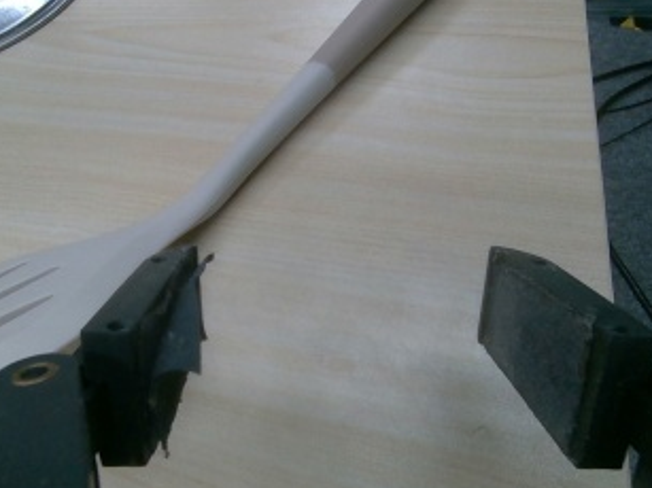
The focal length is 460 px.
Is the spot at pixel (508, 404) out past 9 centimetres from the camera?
Yes.

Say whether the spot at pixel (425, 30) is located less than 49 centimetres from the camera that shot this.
Yes.

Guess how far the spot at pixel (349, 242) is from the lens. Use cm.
Estimated at 15.2 centimetres.

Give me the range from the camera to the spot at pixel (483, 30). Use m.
Somewhere near 0.193 metres.

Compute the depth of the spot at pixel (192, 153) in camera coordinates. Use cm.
It's 17.7 centimetres away.

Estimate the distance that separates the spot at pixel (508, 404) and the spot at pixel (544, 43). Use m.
0.141 metres

